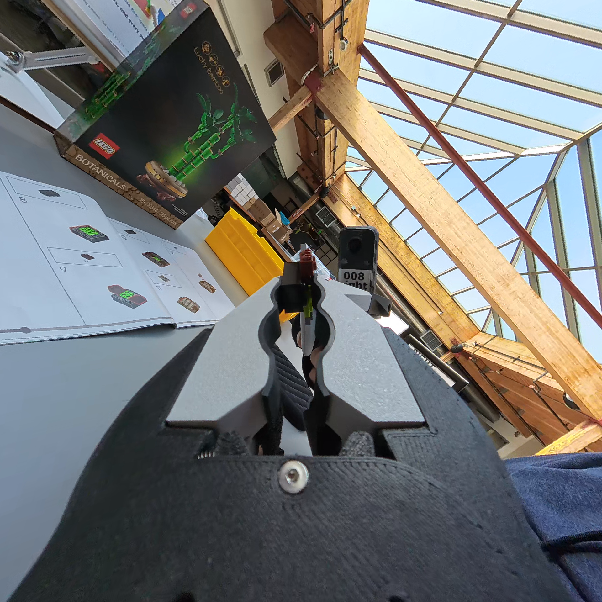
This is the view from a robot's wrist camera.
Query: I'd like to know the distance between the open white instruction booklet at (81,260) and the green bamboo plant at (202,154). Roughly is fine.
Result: Around 28 centimetres, point to point.
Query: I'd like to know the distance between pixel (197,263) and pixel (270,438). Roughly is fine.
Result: Around 34 centimetres, point to point.
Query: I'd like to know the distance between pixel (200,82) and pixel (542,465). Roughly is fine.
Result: Around 63 centimetres, point to point.
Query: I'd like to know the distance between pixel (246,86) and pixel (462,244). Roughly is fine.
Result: Around 477 centimetres, point to point.
